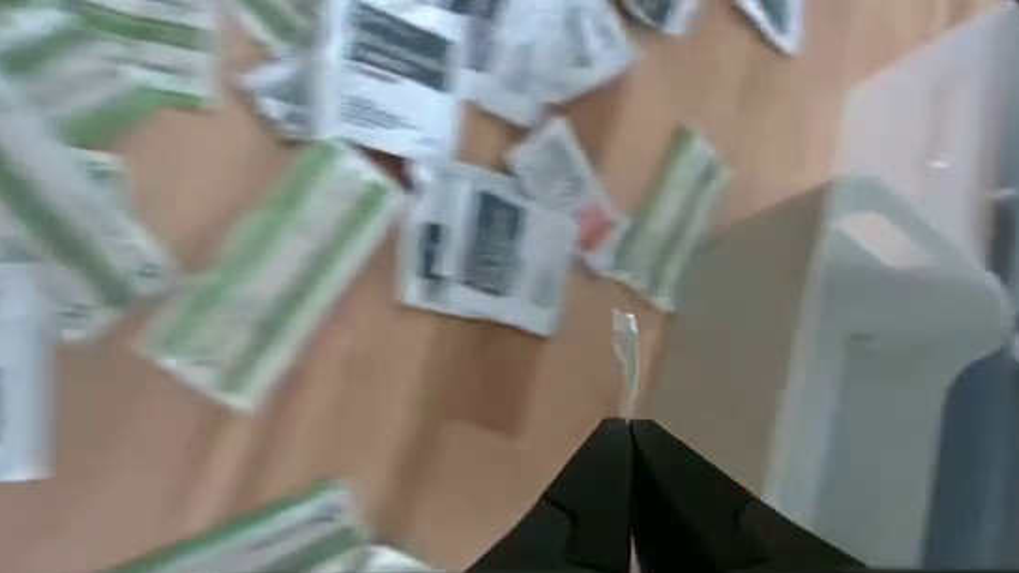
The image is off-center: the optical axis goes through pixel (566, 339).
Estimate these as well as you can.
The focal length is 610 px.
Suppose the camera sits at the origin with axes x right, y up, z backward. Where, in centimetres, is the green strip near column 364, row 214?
(-6.8, 4.1, -19.8)
